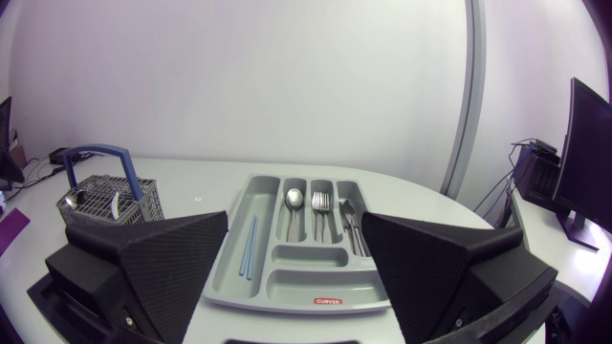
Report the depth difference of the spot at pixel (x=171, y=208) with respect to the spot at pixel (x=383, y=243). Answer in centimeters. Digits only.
39.7
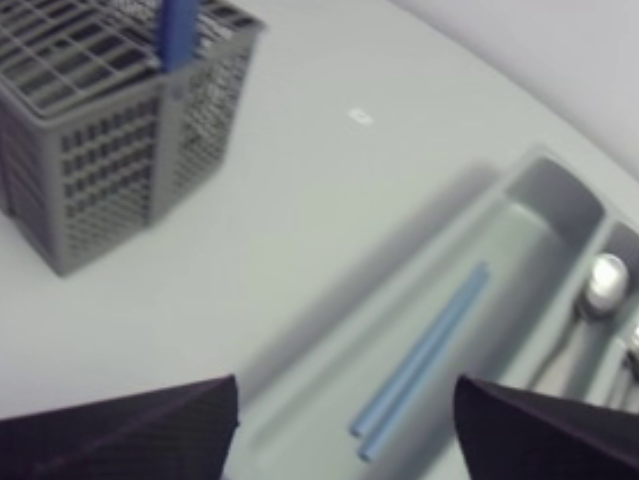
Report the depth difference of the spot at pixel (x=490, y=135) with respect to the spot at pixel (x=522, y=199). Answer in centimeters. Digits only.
7.5
